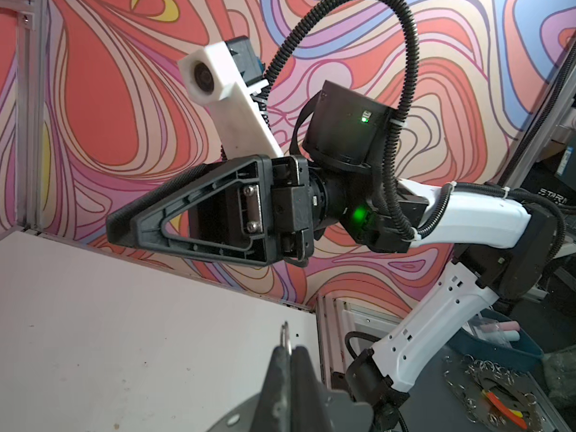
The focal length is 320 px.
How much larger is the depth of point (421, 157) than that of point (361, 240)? About 37.9 centimeters
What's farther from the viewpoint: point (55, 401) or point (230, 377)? Point (230, 377)
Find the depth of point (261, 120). About 22.5 centimeters
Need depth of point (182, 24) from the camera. About 58.1 centimeters
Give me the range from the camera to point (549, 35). About 58.1 centimeters
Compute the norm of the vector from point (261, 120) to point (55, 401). About 50.6 centimeters
